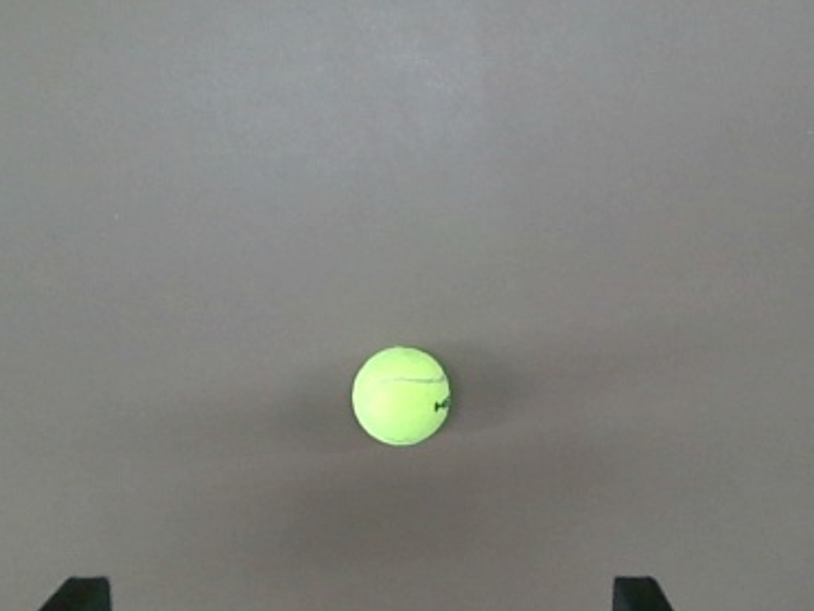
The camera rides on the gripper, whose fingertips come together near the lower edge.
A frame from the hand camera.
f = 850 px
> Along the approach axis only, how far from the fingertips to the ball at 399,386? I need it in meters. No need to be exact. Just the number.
0.39
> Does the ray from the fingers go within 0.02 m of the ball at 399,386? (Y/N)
N
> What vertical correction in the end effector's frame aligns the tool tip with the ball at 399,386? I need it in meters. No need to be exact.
0.05 down
